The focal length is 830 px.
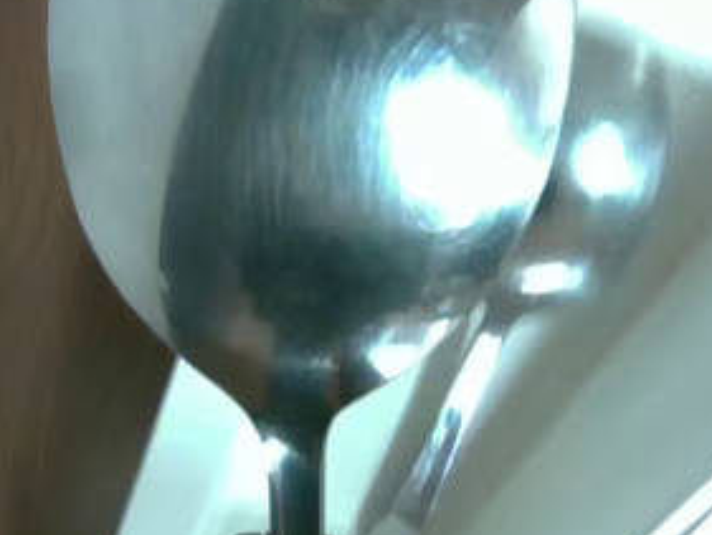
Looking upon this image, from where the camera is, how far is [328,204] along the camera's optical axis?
3.12 inches

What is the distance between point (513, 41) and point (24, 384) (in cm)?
22.7

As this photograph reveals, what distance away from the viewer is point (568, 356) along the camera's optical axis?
0.223 meters

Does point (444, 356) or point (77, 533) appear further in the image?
point (77, 533)

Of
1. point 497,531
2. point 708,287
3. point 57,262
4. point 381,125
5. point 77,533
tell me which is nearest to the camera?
point 381,125

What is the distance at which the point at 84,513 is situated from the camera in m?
0.295

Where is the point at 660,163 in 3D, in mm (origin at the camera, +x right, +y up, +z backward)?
(67, 23, -188)

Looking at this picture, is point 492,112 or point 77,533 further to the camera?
point 77,533

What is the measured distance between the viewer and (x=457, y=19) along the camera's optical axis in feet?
0.241

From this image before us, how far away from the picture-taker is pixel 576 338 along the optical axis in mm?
220

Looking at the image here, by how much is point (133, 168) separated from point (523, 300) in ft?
0.489

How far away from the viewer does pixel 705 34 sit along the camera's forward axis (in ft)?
0.417

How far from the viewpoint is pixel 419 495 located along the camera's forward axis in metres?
0.261

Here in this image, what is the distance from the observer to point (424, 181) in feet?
0.259

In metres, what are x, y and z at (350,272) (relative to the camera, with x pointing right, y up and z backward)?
(-0.001, -0.001, -0.082)

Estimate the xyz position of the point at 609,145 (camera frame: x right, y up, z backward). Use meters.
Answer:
(0.055, 0.027, -0.185)

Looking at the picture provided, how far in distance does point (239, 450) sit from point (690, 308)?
11.1cm

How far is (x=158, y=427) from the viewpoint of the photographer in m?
0.194

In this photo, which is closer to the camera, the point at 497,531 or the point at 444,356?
the point at 444,356

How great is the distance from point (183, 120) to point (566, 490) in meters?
0.183

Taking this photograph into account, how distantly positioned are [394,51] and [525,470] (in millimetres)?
195

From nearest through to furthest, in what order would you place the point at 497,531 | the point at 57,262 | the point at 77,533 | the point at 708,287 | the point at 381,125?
the point at 381,125
the point at 708,287
the point at 57,262
the point at 497,531
the point at 77,533

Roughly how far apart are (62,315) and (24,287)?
0.54 inches
